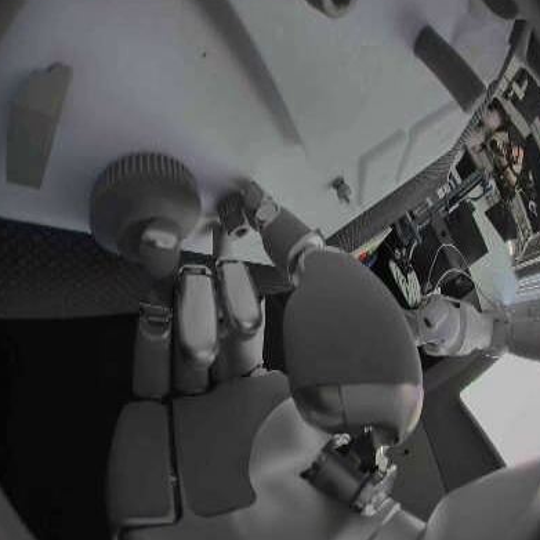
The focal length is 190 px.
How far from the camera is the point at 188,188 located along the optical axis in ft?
0.26

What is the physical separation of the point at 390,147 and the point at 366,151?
0.03 metres

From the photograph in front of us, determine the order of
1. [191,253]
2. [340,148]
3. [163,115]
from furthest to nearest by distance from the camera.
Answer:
[191,253]
[340,148]
[163,115]

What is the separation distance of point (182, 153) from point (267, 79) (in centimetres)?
4.7

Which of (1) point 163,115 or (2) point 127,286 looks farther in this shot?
(2) point 127,286

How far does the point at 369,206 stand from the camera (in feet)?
0.92

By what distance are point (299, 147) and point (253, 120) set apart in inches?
1.53

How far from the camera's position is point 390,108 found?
9.9 centimetres

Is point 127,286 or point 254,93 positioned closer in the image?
point 254,93

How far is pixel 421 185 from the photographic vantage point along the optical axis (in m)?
0.35

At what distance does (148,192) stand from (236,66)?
0.180 ft

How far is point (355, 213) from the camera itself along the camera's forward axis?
28.0cm

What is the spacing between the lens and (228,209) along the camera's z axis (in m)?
0.12

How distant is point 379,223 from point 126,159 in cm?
55.0

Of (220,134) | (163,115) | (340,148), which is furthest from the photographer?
(340,148)

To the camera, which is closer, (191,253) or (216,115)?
(216,115)

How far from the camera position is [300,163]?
0.397 feet

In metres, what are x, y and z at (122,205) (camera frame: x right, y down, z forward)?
(-0.065, -0.023, 0.064)

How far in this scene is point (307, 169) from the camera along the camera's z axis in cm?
12.9

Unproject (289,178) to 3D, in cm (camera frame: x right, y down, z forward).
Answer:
(1.4, -5.4, 13.0)

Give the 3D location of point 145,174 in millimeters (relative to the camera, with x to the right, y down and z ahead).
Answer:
(-51, -31, 62)

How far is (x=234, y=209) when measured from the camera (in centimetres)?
11.6

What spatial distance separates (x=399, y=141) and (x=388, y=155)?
16 mm
